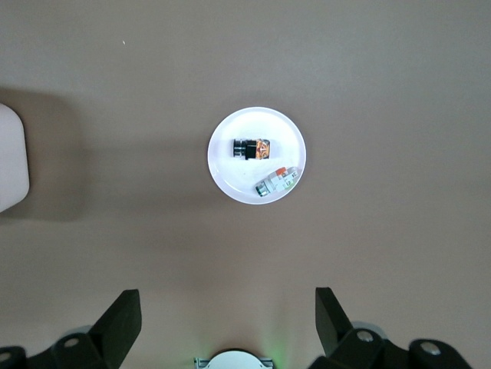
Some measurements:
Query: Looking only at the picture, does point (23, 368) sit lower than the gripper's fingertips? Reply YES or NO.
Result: YES
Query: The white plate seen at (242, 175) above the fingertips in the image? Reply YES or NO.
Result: YES
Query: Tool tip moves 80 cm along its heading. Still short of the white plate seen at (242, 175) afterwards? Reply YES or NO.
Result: NO
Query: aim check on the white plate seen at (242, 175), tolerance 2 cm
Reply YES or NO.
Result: NO
